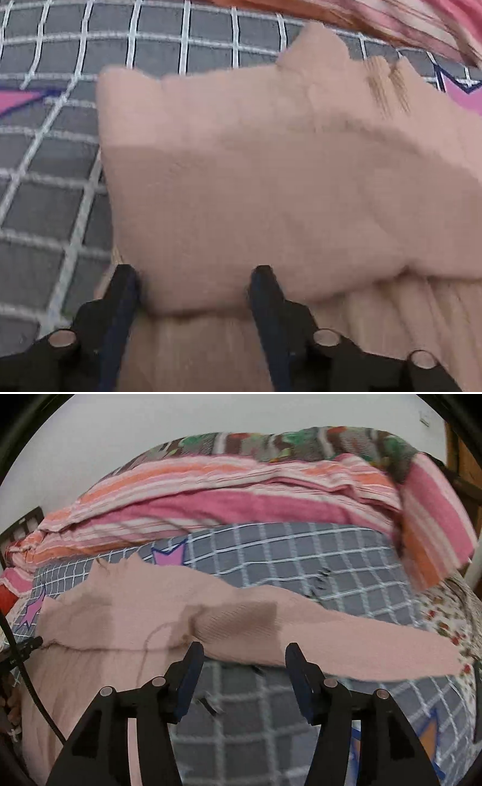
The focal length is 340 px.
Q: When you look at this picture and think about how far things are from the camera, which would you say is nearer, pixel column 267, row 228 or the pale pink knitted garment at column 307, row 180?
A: pixel column 267, row 228
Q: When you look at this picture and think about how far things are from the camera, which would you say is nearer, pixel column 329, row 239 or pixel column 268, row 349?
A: pixel column 268, row 349
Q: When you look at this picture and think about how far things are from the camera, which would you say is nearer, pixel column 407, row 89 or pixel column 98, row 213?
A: pixel column 98, row 213
